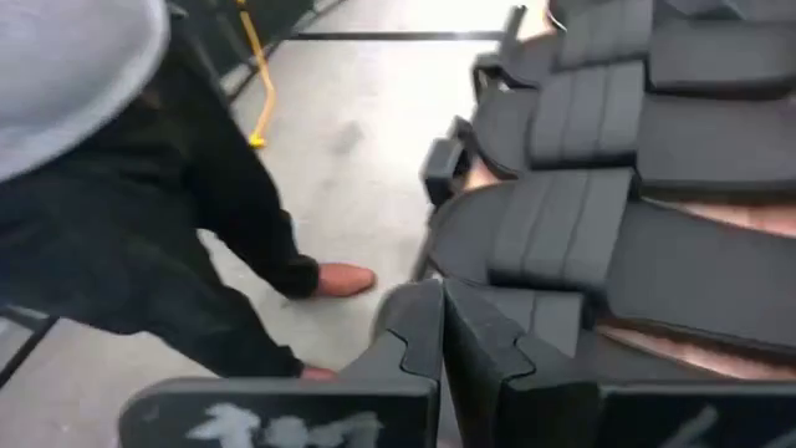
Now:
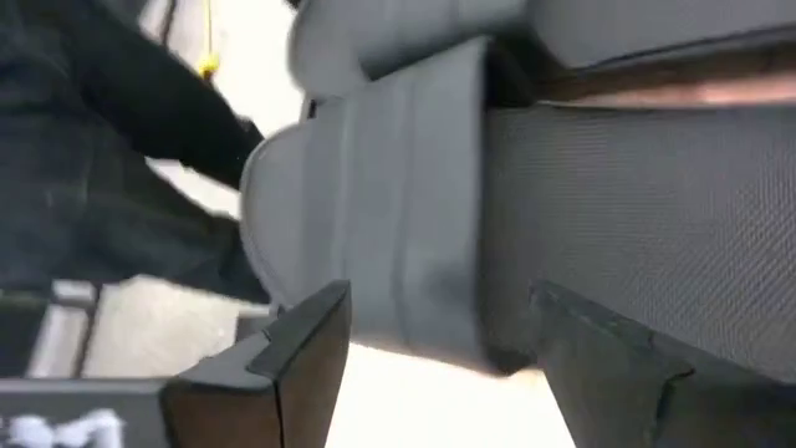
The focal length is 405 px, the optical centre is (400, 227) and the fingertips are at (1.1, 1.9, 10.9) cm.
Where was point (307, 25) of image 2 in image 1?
[446, 225]
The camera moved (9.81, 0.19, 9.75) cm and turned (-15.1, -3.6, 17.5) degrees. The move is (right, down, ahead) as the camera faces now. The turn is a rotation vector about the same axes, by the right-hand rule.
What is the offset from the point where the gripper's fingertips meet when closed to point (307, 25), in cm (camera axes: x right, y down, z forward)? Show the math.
In image 1: (446, 225)
Lens distortion: small
With the camera's turn undone = (446, 225) rotated by (15.1, 3.6, -17.5) degrees = (455, 98)
Shift in x = 455 - 307 = 148 px
Pixels from centre = 455 - 400 = 55 px
Depth = (focal length × move right - pixels from centre × move ahead) / shift = (405 × 9.81 - 55 × 9.75) / 148 = (3973.05 - 536.25) / 148 = 3436.8 / 148 = 23.2 cm
Right of the camera = (x - centre x) × depth / focal length = (307 - 400) × 23.2 / 405 = -5.3 cm
Down from the camera = (y - centre y) × depth / focal length = (25 - 227) × 23.2 / 405 = -11.6 cm
Offset = (right, down, depth) - fingertips = (-5.3, -11.6, 23.2) - (1.1, 1.9, 10.9) = (-6.4, -13.5, 12.3) cm
Between the fingers? no
